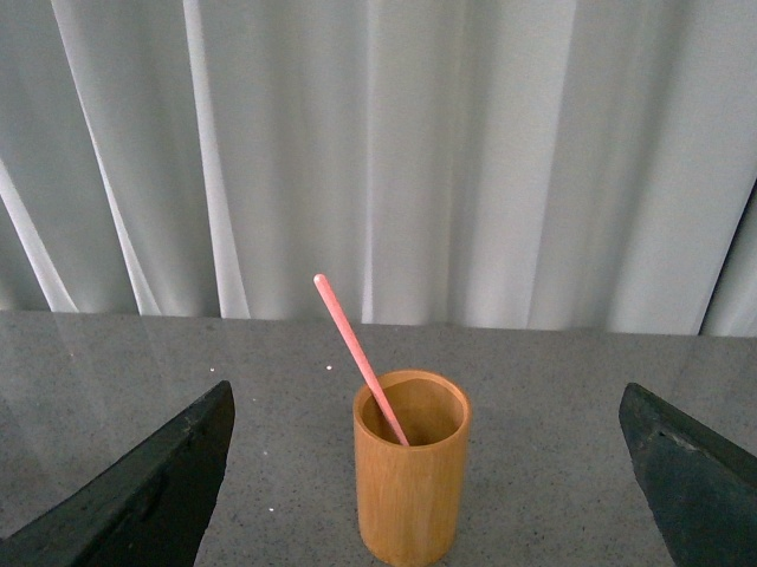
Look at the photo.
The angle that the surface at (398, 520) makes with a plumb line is 1 deg.
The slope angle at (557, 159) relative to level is 89 deg.
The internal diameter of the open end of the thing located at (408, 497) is 75 mm.
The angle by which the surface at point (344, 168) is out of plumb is 4 deg.
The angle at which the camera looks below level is 29 deg.
